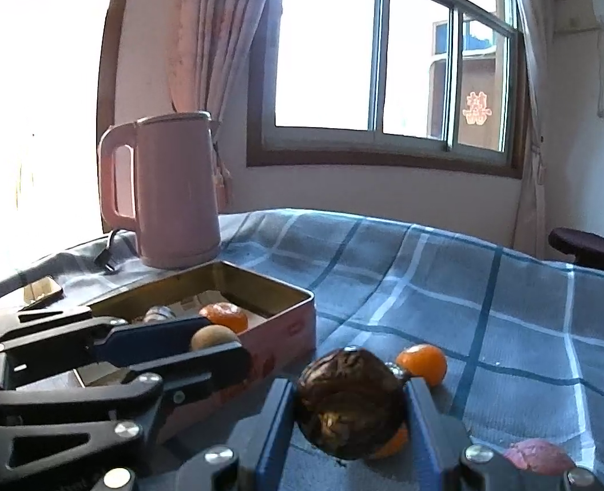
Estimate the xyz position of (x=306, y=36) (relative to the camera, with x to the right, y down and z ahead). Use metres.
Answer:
(-0.008, -0.906, 1.318)

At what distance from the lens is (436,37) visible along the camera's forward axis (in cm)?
161.6

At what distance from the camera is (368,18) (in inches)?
55.63

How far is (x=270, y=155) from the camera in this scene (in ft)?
4.30

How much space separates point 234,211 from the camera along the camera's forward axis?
130.7 cm

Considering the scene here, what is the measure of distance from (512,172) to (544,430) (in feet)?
7.52

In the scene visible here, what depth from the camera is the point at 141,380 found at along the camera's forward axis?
4.06 inches

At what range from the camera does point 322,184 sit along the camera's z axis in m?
1.45

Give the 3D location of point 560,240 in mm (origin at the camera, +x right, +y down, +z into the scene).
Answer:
(1481, -85, 1635)

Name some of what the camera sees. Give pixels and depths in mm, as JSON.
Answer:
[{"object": "dark wrinkled fruit", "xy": [349, 403], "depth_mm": 100}, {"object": "pink fruit", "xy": [537, 455], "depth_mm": 115}]

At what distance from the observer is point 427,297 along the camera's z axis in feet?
1.24

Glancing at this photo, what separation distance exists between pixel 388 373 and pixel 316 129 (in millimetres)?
1421

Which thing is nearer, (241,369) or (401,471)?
(241,369)

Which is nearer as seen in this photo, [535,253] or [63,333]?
[63,333]

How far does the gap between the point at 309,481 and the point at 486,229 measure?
2224mm

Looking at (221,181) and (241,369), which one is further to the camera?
(221,181)

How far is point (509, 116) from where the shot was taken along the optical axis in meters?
1.96

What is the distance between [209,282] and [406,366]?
23.9cm
